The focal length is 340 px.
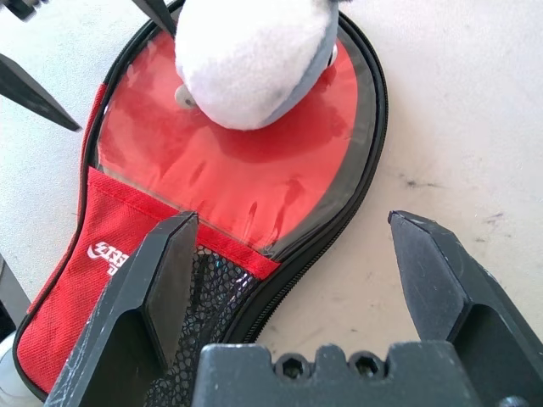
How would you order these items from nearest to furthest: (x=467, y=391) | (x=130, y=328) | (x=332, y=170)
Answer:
(x=467, y=391)
(x=130, y=328)
(x=332, y=170)

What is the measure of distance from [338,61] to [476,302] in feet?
0.581

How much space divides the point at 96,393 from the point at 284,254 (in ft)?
0.412

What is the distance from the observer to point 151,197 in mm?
195

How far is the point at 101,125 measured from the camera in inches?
8.53

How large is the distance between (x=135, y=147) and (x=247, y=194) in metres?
0.080

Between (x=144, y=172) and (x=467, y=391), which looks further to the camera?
(x=144, y=172)

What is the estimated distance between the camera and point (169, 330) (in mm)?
90

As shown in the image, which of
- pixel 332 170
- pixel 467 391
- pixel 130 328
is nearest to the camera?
pixel 467 391

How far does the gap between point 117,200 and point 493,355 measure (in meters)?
0.187

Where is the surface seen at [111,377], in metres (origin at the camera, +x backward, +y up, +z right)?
(-0.068, -0.036, -0.032)

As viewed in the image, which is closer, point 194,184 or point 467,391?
point 467,391

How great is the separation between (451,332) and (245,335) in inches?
4.51

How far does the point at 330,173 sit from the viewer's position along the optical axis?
19.6 centimetres

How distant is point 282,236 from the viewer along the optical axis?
186 millimetres

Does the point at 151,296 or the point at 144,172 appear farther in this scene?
the point at 144,172

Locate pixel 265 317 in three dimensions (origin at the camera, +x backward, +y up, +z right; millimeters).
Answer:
(-177, -61, -1)

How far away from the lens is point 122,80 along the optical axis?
0.225 m

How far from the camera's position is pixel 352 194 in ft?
0.624

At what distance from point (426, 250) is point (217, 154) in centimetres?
14.1

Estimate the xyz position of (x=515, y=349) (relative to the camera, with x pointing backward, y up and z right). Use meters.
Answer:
(-0.065, -0.029, 0.049)

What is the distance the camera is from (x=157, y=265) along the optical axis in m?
0.088

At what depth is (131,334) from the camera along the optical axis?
75 millimetres
